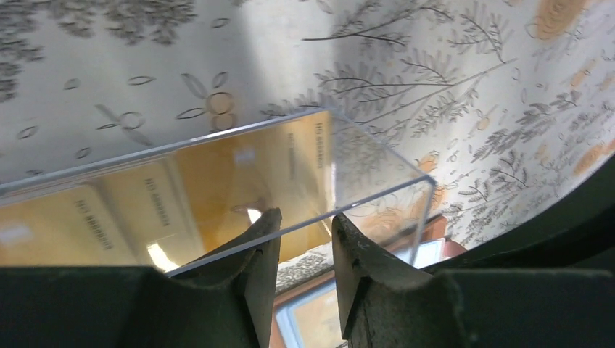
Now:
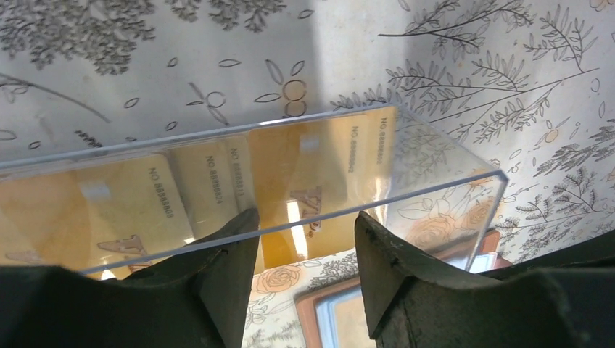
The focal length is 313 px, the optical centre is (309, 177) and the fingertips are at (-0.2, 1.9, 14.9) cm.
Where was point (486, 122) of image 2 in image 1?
[422, 116]
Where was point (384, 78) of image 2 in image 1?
[314, 83]
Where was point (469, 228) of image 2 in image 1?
[418, 217]
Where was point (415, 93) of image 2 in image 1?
[348, 94]
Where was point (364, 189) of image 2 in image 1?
[308, 195]
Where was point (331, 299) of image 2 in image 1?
[289, 304]
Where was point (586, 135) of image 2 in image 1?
[513, 120]
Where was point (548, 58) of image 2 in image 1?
[471, 51]
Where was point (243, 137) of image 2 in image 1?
[171, 157]
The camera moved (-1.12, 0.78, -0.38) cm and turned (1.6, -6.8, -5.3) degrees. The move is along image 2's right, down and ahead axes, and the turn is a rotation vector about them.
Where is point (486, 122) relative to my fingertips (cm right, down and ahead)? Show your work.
In image 1: (422, 116)
Lens distortion: small, but the shift is too small to rely on once the turn is undone
Depth by eye ≈ 16.8 cm
Right of the camera ≈ 9.7 cm
Down from the camera ≈ -3.0 cm
From the fingertips = (right, down, depth) - fingertips = (9.7, -3.0, 16.8) - (-0.2, 1.9, 14.9) = (9.9, -4.9, 1.9) cm
Between the fingers? no
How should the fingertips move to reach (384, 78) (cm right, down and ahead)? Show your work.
In image 1: (314, 83)
Lens distortion: small
Corrected for the turn = (314, 83) rotated by (-1.6, 6.8, 5.3) degrees = (359, 94)
Disparity in x = 359 - 384 = -25 px
Pixels from centre = 359 - 309 = 50 px
Depth = (focal length * move right - pixels from centre * move ahead) / disparity = (313 * (-1.12) - 50 * (-0.38)) / (-25) = (-350.56 - (-19)) / (-25) = -331.56 / (-25) = 13.3 cm
Right of the camera = (x - centre x) * depth / focal length = (384 - 309) * 13.3 / 313 = 3.2 cm
Down from the camera = (y - centre y) * depth / focal length = (78 - 177) * 13.3 / 313 = -4.2 cm
From the fingertips = (right, down, depth) - fingertips = (3.2, -4.2, 13.3) - (-0.2, 1.9, 14.9) = (3.4, -6.1, -1.6) cm
Between the fingers? no
